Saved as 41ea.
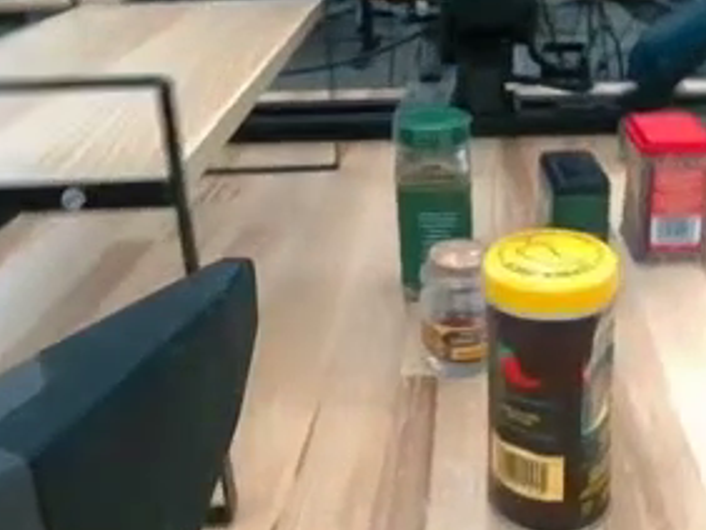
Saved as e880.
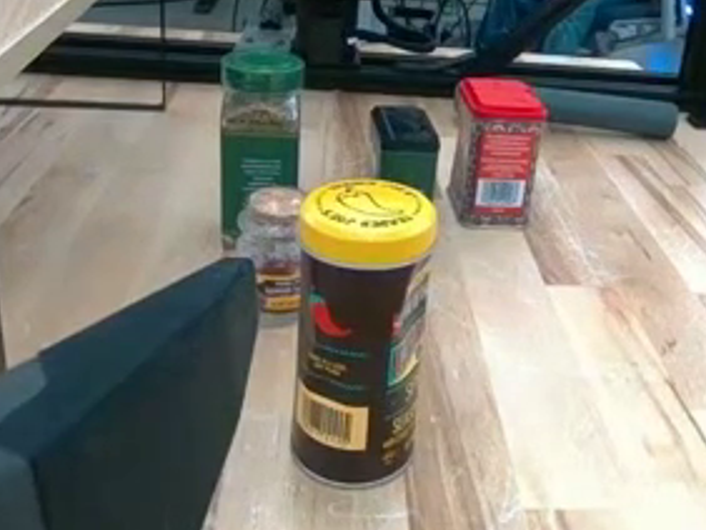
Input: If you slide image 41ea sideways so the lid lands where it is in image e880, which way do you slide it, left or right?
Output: left
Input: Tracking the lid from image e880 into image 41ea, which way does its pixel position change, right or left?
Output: right
